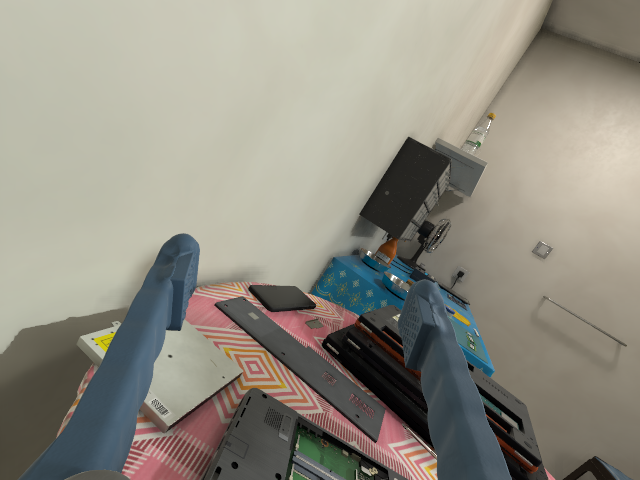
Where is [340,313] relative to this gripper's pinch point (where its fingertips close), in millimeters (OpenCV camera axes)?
(59, 156, 628)

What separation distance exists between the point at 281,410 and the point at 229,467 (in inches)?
3.80

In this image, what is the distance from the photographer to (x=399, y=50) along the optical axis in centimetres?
67.2

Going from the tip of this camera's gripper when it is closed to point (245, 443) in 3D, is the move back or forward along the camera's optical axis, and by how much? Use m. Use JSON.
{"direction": "forward", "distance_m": 0.123}

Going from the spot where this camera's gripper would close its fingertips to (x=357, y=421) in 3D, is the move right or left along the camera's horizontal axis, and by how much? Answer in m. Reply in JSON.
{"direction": "right", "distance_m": 0.060}

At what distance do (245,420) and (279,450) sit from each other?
0.043 meters

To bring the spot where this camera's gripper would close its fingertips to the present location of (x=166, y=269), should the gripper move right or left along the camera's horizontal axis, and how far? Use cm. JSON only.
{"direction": "left", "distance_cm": 5.5}

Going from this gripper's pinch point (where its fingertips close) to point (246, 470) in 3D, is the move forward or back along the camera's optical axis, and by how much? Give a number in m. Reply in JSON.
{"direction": "forward", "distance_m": 0.100}

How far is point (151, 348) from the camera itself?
0.326 ft

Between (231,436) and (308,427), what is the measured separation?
0.325 ft

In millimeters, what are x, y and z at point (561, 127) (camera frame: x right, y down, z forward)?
(1525, -711, 2075)

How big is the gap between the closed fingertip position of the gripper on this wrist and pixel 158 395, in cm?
23.4

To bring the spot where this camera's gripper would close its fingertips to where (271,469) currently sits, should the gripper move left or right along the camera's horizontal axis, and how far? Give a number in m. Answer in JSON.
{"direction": "left", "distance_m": 0.034}

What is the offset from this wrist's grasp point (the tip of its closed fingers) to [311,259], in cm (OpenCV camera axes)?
(-1.7, 3.5, 80.9)

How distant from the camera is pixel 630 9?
1.684 meters

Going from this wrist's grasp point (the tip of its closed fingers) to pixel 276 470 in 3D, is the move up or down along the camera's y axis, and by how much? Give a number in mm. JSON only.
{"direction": "down", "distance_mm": 180}

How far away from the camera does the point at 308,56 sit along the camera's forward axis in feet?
1.497

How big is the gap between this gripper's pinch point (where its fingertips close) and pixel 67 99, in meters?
0.245

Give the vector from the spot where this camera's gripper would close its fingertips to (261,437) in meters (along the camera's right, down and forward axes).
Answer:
(-0.047, 0.165, 0.139)

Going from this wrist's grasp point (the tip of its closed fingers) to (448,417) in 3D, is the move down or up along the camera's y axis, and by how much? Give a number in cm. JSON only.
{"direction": "down", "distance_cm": 3.2}
